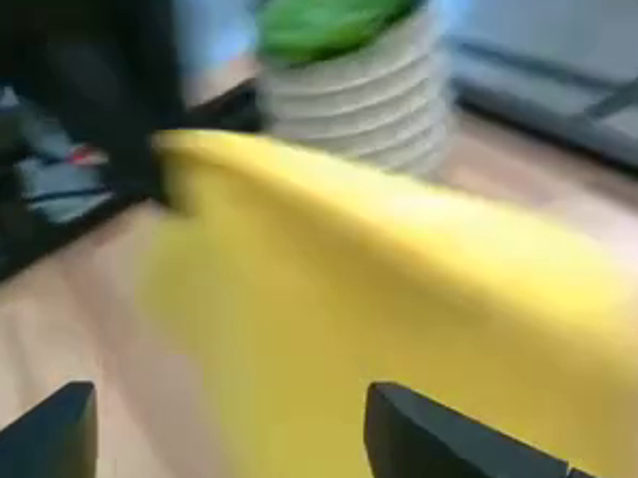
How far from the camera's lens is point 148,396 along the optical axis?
460 mm

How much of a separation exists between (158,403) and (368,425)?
0.371 metres

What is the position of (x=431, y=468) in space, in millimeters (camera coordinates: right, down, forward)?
(13, 28, 89)

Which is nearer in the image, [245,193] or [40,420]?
[40,420]

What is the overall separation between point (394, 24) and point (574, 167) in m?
0.163

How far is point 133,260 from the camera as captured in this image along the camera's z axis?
1.926ft

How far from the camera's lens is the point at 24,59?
15.8 centimetres

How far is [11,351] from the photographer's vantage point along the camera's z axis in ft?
1.737

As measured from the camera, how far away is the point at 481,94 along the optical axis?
618 millimetres

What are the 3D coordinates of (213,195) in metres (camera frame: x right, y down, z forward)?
(-0.028, -0.011, 0.180)

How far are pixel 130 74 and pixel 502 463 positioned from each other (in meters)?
0.127

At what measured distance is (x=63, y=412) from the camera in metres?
0.088

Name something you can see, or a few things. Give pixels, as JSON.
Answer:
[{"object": "towel", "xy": [424, 338]}]

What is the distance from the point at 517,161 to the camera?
559 millimetres

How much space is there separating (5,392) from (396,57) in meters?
0.368

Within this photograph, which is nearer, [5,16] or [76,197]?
[5,16]

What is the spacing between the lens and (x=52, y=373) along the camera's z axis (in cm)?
50.0

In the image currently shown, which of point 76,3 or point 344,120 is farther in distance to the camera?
point 344,120
